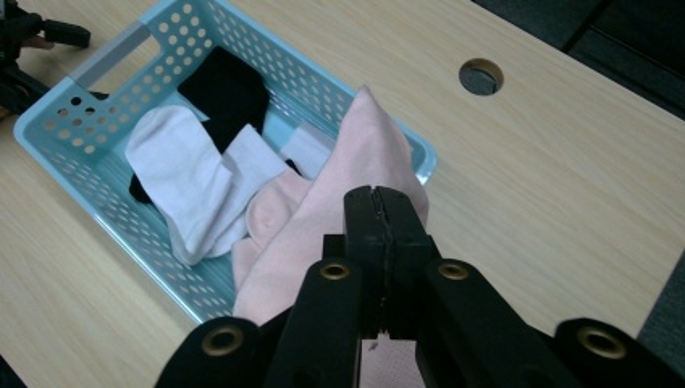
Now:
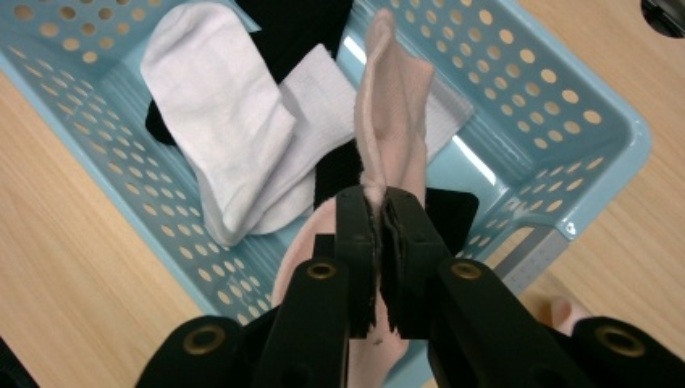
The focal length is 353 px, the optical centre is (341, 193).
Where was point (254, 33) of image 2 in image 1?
[205, 121]
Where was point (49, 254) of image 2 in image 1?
[53, 296]
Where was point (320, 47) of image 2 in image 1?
[248, 126]
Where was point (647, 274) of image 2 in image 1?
[492, 251]
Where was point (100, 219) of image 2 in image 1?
[95, 263]
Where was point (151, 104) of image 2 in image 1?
[133, 176]
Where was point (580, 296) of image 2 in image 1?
hidden
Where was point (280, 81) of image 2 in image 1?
[223, 151]
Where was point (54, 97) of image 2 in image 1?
[69, 175]
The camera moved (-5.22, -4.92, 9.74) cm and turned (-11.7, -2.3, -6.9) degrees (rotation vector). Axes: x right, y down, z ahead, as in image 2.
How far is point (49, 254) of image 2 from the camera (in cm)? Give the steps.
Match in image 1: (53, 296)
Lens distortion: small
With the camera's turn undone = (53, 296) rotated by (11.7, 2.3, 6.9) degrees = (78, 187)
Parallax in y = 187 − 254 = -67 px
Pixels from centre = 187 − 193 = -6 px
Depth = (focal length × move down − pixels from centre × move ahead) ÷ parallax = (353 × (-4.92) − (-6) × 9.74) ÷ (-67) = (-1736.76 − (-58.44)) ÷ (-67) = -1678.32 ÷ (-67) = 25.0 cm
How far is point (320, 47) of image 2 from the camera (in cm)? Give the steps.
Match in image 1: (248, 126)
Lens distortion: small
With the camera's turn undone = (248, 126) rotated by (11.7, 2.3, 6.9) degrees = (271, 38)
Parallax in x = 271 − 320 = -49 px
Pixels from centre = 271 − 341 = -70 px
Depth = (focal length × move right − pixels from centre × move ahead) ÷ parallax = (353 × (-5.22) − (-70) × 9.74) ÷ (-49) = (-1842.66 − (-681.8)) ÷ (-49) = -1160.86 ÷ (-49) = 23.7 cm
